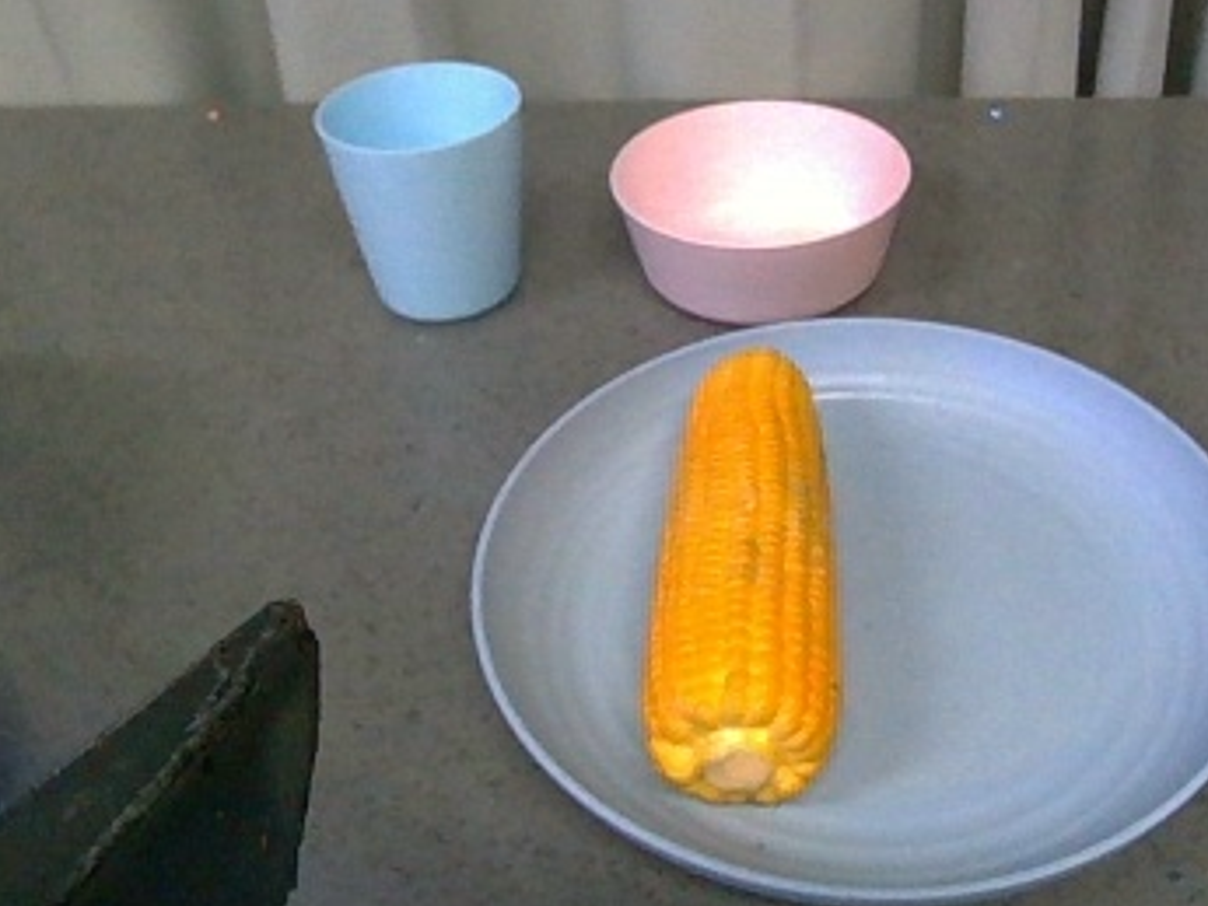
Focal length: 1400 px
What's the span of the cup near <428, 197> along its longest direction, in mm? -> 101
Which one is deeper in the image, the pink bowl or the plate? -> pink bowl
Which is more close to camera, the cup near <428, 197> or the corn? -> corn
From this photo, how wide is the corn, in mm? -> 47
